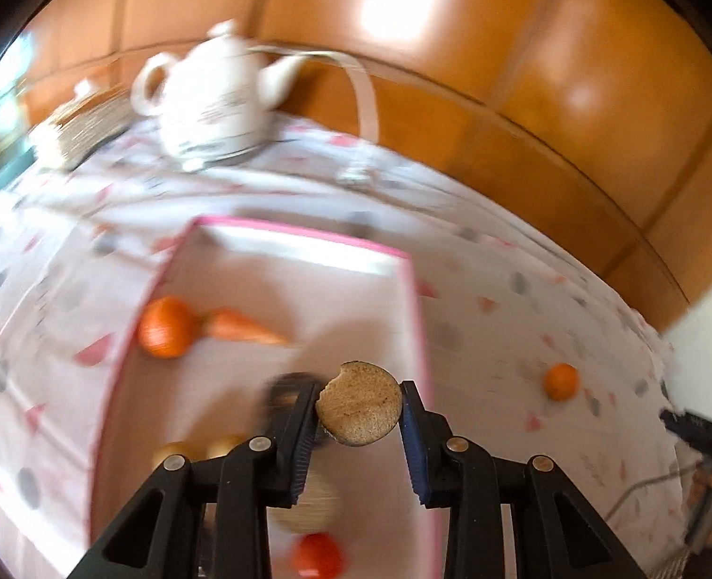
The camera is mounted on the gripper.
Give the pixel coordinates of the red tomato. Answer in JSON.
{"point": [317, 557]}

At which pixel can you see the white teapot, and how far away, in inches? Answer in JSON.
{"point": [208, 93], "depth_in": 9.6}

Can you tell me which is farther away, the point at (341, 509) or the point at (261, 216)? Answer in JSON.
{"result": "point at (261, 216)"}

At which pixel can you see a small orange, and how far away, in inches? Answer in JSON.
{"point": [560, 381], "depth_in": 9.0}

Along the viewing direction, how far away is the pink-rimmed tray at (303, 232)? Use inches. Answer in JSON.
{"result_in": 9.3}

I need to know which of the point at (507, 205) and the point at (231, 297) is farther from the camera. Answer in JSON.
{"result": "point at (507, 205)"}

